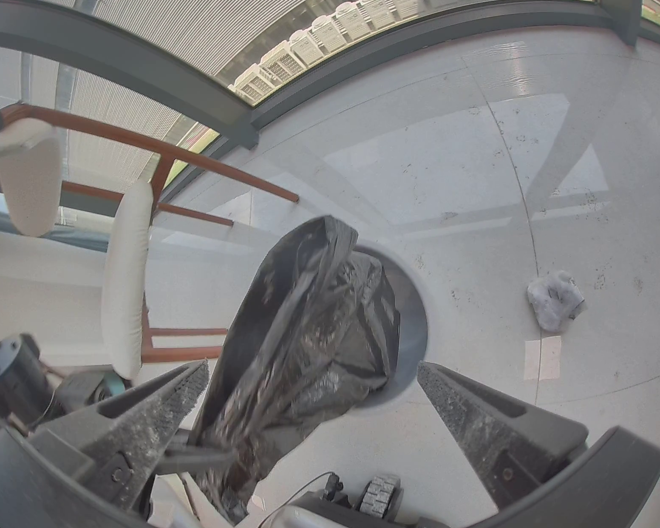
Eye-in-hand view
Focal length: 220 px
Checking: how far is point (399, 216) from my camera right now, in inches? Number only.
19.2
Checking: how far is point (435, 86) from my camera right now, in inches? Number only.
17.7
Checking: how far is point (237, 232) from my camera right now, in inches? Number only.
31.6
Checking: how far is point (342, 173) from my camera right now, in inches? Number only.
22.8
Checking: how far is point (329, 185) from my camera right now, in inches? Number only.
23.6
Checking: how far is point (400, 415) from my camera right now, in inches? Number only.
17.0
